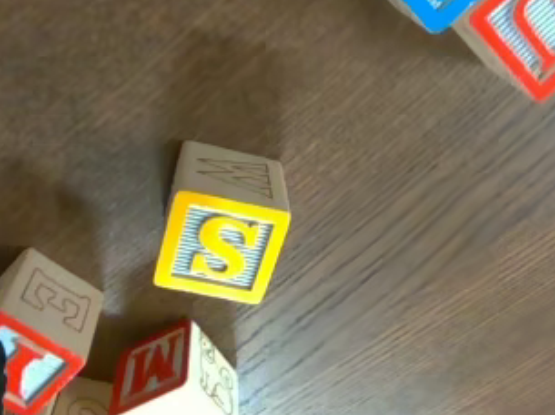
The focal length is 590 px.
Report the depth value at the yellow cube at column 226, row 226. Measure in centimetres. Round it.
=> ~15 centimetres
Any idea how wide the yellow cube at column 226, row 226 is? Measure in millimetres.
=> ~30 millimetres
